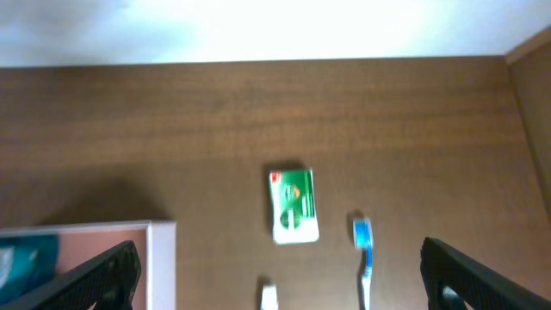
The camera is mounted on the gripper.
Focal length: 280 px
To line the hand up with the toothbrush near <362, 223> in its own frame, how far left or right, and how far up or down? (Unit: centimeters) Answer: You'd move 11.9 centimeters right and 17.0 centimeters down.
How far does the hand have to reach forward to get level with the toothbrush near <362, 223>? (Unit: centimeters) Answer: 23.2 centimeters.
